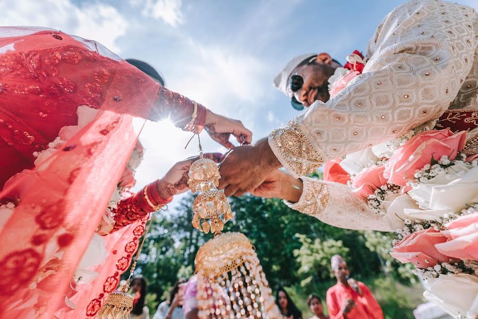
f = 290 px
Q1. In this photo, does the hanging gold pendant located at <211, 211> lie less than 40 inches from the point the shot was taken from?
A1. Yes

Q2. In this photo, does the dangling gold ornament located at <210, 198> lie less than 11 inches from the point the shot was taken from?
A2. No

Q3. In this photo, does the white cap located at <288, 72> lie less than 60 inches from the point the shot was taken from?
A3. Yes

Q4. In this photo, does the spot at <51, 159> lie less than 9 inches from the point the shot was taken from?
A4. No

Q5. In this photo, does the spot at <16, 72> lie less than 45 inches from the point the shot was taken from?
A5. Yes

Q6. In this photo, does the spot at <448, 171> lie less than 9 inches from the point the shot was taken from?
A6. No

